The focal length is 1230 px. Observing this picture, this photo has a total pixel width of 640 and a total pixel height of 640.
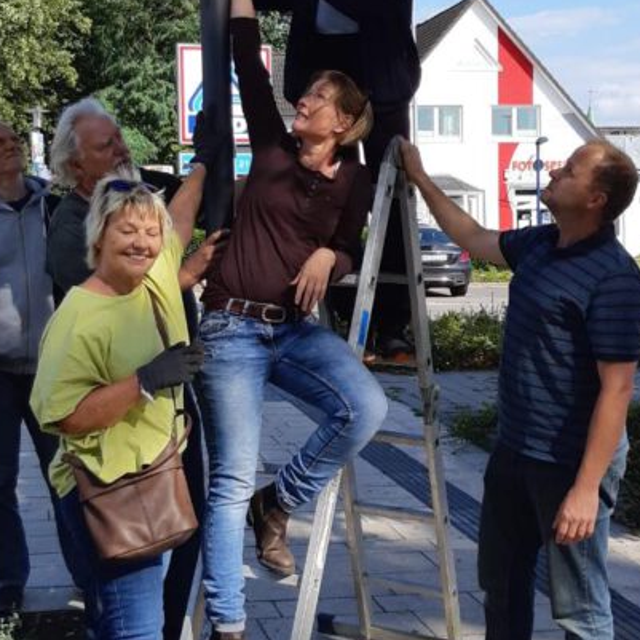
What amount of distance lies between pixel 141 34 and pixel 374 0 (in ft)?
139

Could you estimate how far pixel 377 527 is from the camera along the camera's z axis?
742cm

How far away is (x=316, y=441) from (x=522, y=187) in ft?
140

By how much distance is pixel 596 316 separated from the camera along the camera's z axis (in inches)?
141

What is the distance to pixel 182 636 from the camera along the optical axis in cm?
392

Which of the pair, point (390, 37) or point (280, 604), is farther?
point (280, 604)

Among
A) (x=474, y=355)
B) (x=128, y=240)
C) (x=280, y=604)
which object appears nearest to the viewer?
(x=128, y=240)

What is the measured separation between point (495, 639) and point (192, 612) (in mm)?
1030

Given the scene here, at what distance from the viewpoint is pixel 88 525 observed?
10.8 feet

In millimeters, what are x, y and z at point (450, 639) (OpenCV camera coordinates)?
(509, 1236, 4866)

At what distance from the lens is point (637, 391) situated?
1296cm

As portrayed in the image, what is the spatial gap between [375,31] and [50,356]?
4.88ft

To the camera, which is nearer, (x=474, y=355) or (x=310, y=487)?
(x=310, y=487)

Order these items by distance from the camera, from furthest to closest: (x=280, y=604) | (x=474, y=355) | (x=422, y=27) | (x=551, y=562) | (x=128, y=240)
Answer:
(x=422, y=27), (x=474, y=355), (x=280, y=604), (x=551, y=562), (x=128, y=240)

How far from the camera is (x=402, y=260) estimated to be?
438 cm

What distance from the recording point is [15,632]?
4610 millimetres

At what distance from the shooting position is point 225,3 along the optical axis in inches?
146

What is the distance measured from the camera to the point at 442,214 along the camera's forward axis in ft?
13.9

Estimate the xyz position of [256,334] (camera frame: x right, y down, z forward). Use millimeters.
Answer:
(-195, 43, 3779)

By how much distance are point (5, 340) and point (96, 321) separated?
1949 millimetres

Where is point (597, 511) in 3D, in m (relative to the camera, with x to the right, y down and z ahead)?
(0.83, 0.57, 3.70)

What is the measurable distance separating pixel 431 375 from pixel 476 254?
472mm

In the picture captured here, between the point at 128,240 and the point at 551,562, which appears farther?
the point at 551,562
